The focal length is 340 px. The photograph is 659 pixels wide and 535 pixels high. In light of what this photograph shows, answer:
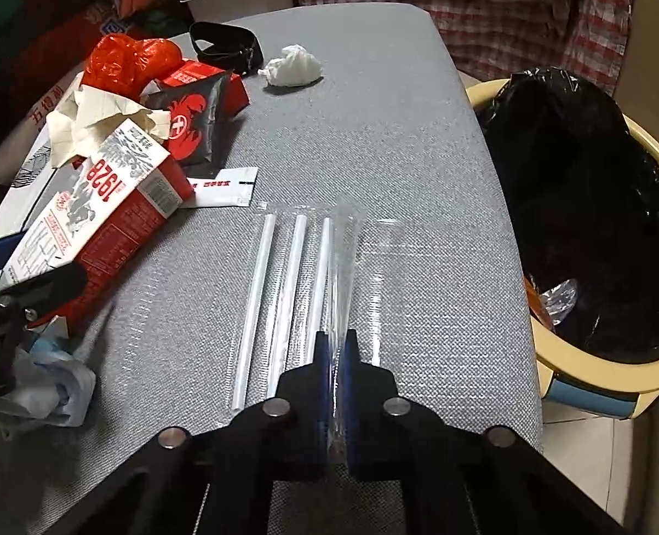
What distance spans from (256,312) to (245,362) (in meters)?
0.023

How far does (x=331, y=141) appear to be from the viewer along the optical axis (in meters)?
0.188

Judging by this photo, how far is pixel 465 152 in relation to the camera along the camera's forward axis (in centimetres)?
16.9

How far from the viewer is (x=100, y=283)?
152mm

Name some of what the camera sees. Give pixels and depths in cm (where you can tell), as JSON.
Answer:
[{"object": "black bag", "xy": [609, 242], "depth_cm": 26.8}, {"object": "black band", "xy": [225, 42]}, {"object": "white tissue ball", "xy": [294, 67], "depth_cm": 20.8}]

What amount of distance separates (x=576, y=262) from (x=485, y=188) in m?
0.274

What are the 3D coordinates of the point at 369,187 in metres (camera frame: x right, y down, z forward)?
(0.020, -0.040, 0.166)

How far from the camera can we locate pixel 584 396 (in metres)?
0.127

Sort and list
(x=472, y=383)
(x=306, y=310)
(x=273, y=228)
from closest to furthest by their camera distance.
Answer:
(x=472, y=383) → (x=306, y=310) → (x=273, y=228)

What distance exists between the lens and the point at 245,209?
0.564 feet

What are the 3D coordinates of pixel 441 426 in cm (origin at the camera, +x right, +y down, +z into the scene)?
(2.7, 3.8, 7.1)

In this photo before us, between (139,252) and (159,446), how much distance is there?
0.136m

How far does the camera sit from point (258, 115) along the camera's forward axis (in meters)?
0.212

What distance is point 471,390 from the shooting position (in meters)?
0.114

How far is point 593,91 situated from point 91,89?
0.377 metres

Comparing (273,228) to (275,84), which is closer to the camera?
(273,228)

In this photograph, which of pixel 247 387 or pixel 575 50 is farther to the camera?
pixel 575 50

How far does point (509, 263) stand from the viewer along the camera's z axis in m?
0.135
